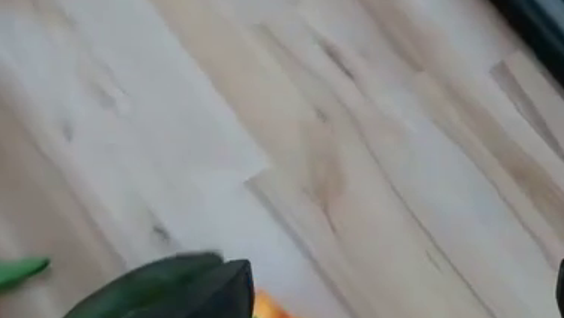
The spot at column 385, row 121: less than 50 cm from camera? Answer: Yep.
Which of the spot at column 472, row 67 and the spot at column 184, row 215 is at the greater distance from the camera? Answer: The spot at column 472, row 67.
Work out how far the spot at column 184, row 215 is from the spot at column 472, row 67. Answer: Around 22.9 cm.
